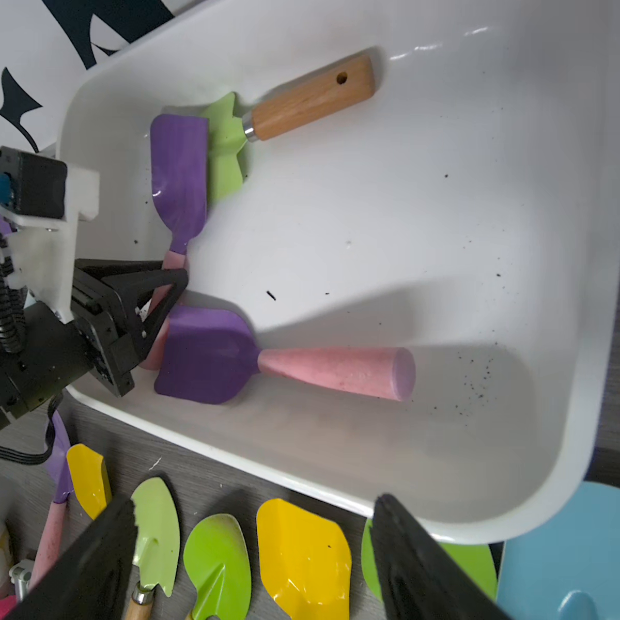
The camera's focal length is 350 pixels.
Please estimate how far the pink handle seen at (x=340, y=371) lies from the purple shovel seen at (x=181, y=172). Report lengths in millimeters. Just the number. 196
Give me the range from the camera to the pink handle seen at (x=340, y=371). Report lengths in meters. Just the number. 0.209
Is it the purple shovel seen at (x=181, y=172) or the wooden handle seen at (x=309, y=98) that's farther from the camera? purple shovel
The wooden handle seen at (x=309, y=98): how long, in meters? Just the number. 0.083
